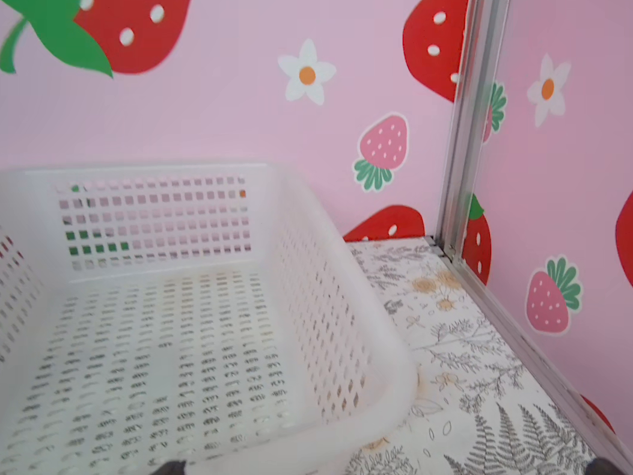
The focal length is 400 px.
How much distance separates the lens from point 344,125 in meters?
0.499

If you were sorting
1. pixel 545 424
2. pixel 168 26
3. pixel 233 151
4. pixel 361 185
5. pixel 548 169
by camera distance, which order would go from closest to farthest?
pixel 545 424 → pixel 548 169 → pixel 168 26 → pixel 233 151 → pixel 361 185

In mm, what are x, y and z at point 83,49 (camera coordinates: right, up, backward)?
(-216, 168, -440)

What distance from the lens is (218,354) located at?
0.346m

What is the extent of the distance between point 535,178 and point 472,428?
0.249 meters

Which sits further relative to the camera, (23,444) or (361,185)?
(361,185)

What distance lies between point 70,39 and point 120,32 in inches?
1.74

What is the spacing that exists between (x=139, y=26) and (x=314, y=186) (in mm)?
230

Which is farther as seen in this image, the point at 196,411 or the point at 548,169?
the point at 548,169

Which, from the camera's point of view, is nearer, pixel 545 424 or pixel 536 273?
pixel 545 424

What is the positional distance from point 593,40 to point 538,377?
0.272 m

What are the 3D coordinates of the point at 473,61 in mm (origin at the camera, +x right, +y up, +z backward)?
(189, 196, -462)

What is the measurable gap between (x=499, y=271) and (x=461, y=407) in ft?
0.738

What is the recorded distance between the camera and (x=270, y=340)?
35.9 cm

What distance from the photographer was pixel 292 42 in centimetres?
45.7

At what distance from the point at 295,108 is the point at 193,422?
1.076 feet

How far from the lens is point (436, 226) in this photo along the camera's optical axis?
572 millimetres

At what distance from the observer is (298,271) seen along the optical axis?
361 millimetres

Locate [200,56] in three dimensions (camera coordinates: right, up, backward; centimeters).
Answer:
(-11.3, 17.4, -45.3)

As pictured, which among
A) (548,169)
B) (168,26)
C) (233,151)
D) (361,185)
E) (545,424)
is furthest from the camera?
(361,185)

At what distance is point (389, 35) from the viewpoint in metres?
0.464

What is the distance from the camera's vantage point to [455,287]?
1.424 feet

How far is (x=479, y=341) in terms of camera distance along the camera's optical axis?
35.5 cm
